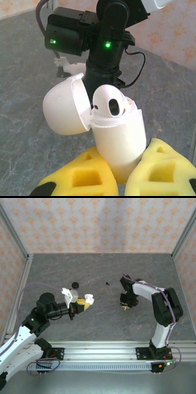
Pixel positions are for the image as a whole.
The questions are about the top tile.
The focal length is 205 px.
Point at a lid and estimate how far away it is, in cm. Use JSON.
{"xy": [63, 108], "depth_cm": 7.1}
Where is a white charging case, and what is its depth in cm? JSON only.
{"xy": [119, 134], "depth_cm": 7.1}
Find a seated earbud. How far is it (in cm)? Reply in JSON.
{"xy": [109, 103], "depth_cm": 7.2}
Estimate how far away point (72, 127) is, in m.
0.072
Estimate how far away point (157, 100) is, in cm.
54.8
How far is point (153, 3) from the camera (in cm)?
27.4
